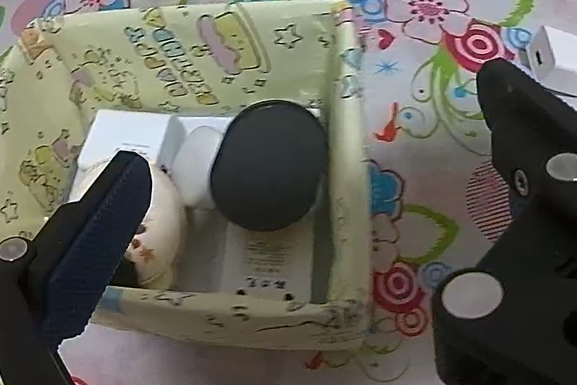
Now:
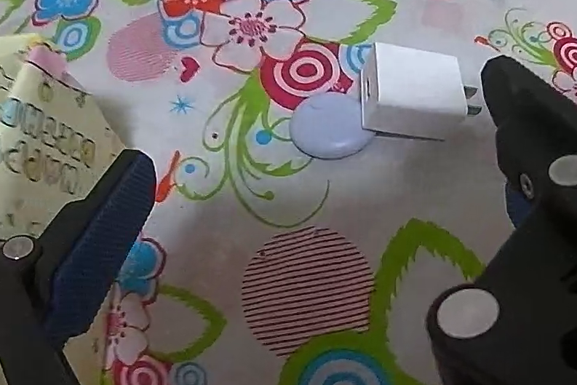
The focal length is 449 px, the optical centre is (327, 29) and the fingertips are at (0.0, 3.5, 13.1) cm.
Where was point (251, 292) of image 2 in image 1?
[474, 203]
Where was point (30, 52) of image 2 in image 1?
[343, 13]
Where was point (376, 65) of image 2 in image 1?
[547, 40]
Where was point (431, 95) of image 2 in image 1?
out of view
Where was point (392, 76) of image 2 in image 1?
[559, 49]
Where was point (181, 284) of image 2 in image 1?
[419, 202]
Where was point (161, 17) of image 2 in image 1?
out of view
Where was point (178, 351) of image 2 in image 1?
[423, 255]
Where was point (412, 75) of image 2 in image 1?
[569, 50]
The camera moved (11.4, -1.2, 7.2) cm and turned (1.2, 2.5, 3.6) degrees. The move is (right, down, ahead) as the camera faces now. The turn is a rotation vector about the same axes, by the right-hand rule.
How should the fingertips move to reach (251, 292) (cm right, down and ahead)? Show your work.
In image 1: (474, 203)
Lens distortion: too large to triangulate
Estimated depth ≈ 16.7 cm
Right of the camera ≈ -3.3 cm
Down from the camera ≈ 11.3 cm
From the fingertips = (right, down, depth) - fingertips = (-3.3, 11.3, 16.7) - (0.0, 3.5, 13.1) = (-3.3, 7.8, 3.6) cm
Between the fingers? no
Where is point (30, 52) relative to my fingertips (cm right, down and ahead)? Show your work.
In image 1: (343, 13)
Lens distortion: too large to triangulate
Estimated depth ≈ 14.6 cm
Right of the camera ≈ -11.5 cm
Down from the camera ≈ 0.9 cm
From the fingertips = (right, down, depth) - fingertips = (-11.5, 0.9, 14.6) - (0.0, 3.5, 13.1) = (-11.5, -2.6, 1.5) cm
Between the fingers? no
